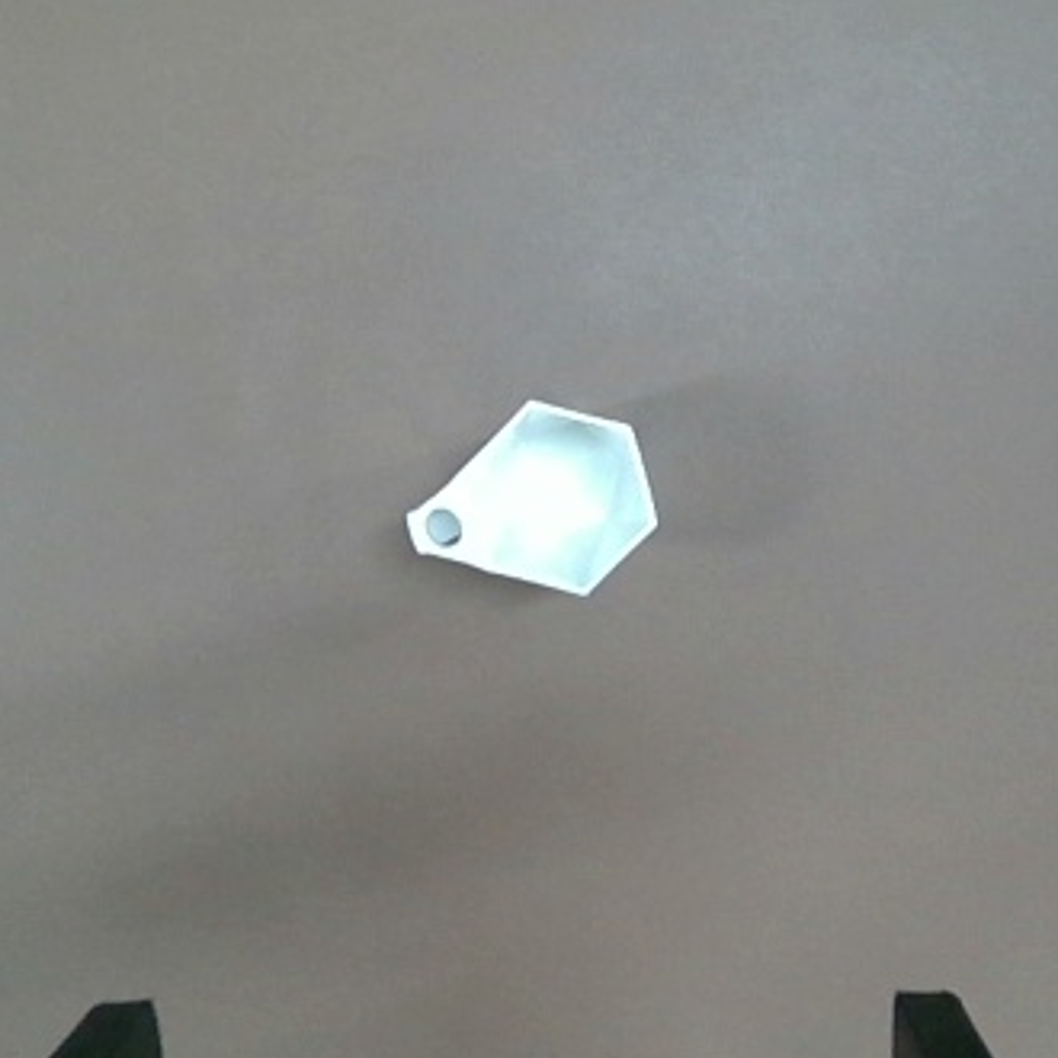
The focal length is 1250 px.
**Question:** Find the true width of the cup at [543, 508]. (Unit: inches) Just the number.
**Answer:** 3.8

